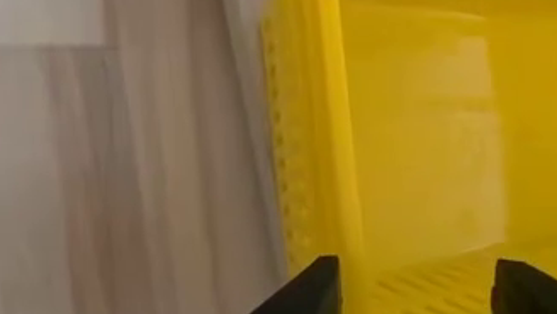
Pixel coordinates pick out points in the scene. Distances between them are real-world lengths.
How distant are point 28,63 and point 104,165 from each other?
0.042 metres

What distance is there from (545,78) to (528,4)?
0.043m

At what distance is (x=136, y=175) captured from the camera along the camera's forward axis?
216 millimetres

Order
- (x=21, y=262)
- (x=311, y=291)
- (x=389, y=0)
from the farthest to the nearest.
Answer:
(x=389, y=0) → (x=21, y=262) → (x=311, y=291)

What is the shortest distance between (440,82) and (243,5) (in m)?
0.099

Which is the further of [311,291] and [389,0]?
[389,0]

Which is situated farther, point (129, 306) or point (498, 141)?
point (498, 141)

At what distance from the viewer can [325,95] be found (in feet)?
0.490

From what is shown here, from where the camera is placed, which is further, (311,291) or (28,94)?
(28,94)

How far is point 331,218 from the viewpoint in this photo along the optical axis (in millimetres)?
150

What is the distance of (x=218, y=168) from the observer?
0.228 metres

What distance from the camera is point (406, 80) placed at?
248 millimetres

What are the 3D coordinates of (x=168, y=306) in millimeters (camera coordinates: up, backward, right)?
(-57, -217, -41)

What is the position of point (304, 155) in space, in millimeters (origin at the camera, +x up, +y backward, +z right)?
(0, -166, 8)

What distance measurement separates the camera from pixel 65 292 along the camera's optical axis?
204mm

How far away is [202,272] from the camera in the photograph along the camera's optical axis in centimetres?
22.2

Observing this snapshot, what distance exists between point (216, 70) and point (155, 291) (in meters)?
0.089

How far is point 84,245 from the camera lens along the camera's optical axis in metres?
0.208

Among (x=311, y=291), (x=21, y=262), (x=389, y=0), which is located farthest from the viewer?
(x=389, y=0)

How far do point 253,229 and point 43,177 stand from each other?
7.8 cm

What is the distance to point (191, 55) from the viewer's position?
227mm

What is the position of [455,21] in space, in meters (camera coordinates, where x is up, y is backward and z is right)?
(0.067, -0.263, 0.088)

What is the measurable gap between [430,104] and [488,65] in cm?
4.3
